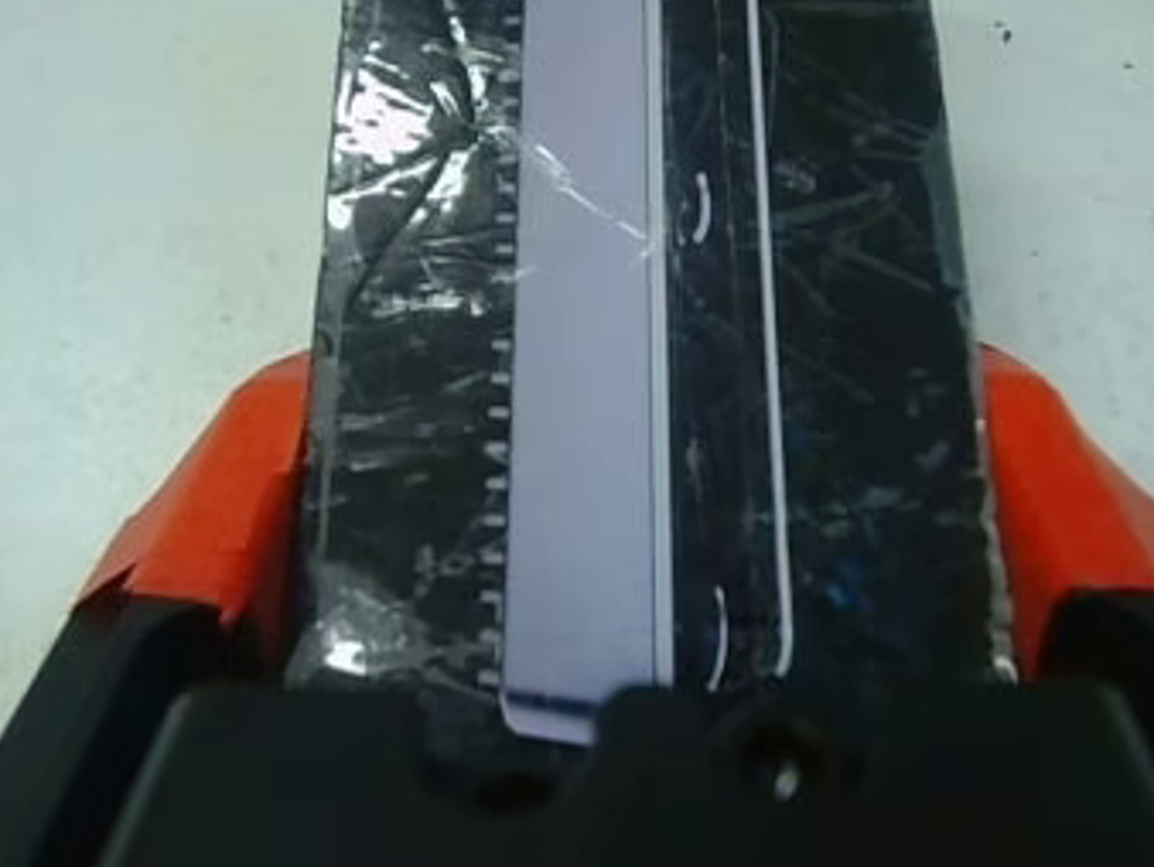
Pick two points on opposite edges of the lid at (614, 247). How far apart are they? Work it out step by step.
True span ≈ 6.3 cm
Edge pixels: (326, 245), (957, 251)
Span in the image = √((957 - 326)² + (251 - 245)²) = 631 px
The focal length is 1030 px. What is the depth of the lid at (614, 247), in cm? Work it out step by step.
Distance = focal length × true span / span in the image = 1030 × 6.3 / 631 = 10.3 cm
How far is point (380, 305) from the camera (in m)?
0.10
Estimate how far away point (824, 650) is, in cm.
9.0
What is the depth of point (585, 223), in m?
0.10
